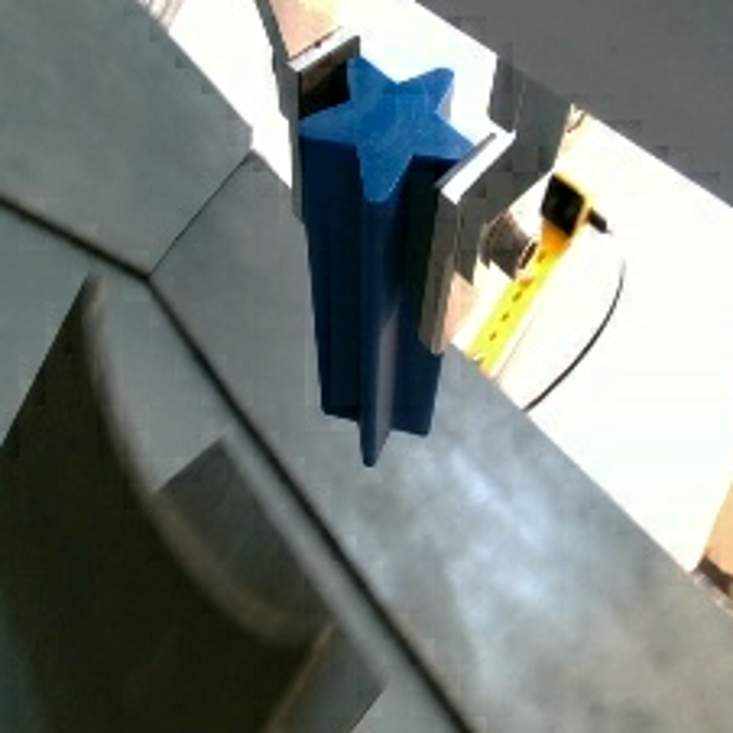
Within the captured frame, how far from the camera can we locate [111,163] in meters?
0.444

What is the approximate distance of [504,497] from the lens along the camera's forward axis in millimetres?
398

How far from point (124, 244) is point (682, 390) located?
1.639ft

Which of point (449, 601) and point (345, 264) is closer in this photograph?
point (345, 264)

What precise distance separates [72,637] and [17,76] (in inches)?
14.51

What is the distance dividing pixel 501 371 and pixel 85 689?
0.506m

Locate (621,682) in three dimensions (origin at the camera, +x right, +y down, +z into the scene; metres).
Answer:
(0.164, 0.153, 0.333)

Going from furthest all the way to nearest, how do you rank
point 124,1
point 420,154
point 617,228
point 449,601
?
point 617,228 > point 124,1 > point 449,601 > point 420,154

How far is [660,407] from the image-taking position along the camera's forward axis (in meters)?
0.445

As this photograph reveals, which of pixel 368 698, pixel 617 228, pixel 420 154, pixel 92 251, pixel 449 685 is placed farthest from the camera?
pixel 617 228

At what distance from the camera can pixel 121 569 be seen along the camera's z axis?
0.138 metres

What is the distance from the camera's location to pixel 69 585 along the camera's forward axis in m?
0.145

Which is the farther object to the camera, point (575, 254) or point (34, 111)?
point (575, 254)

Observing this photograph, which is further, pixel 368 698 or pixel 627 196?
pixel 627 196

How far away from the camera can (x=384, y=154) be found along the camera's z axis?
11.6 cm

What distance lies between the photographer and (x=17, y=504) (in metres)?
0.161

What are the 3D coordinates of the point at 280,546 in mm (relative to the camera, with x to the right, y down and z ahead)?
(-39, 61, 230)

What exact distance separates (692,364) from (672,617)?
0.167 meters

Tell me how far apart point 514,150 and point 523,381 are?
48.9 cm

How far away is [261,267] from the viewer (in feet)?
1.669

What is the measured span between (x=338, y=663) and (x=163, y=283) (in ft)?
1.184

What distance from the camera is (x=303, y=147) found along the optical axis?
0.398 ft

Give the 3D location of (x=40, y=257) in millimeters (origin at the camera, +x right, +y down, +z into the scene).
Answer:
(-235, -59, 354)
